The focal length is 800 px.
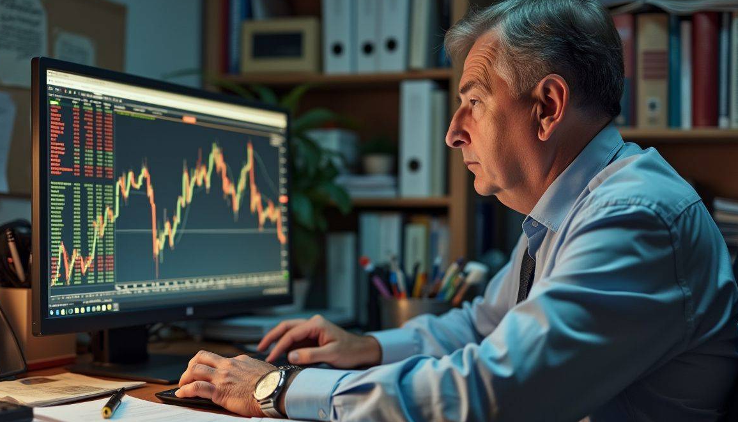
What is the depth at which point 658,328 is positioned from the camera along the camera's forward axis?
0.92 meters

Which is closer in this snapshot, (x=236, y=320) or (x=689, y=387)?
(x=689, y=387)

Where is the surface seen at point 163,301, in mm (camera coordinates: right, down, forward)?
(-339, 149, 1317)

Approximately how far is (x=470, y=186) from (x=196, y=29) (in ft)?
2.78

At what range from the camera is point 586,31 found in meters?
1.17

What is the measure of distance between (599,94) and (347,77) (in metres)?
0.96

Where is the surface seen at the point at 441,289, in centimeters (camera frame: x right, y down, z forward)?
(16, 17, 174)

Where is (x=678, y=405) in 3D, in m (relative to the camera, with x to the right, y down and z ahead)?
(0.39, 0.25, 1.03)

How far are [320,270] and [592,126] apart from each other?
1.14 meters

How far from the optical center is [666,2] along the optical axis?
6.04 feet

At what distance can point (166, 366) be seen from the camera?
1312 mm

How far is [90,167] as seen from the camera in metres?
1.19

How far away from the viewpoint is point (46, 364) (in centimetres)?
130

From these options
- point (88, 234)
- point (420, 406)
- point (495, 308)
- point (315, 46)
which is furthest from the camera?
point (315, 46)

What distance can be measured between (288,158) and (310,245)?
0.35m

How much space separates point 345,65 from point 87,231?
3.39ft

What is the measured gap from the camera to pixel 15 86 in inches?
57.8

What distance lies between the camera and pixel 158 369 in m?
1.29

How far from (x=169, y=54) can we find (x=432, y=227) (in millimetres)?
794

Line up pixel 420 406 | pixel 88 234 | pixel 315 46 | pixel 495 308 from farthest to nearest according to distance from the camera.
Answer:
1. pixel 315 46
2. pixel 495 308
3. pixel 88 234
4. pixel 420 406

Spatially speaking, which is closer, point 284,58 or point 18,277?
point 18,277

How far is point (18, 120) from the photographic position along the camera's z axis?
4.84 feet

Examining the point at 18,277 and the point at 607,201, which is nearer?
the point at 607,201
